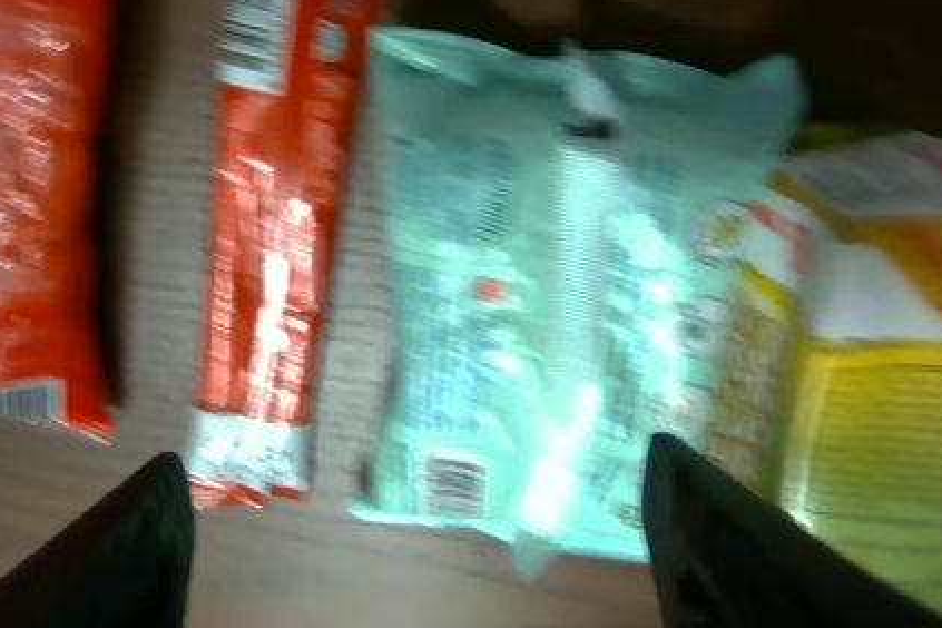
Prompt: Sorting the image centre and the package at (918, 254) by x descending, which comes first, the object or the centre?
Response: the object

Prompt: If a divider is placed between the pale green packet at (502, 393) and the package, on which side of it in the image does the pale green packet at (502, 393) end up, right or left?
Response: left

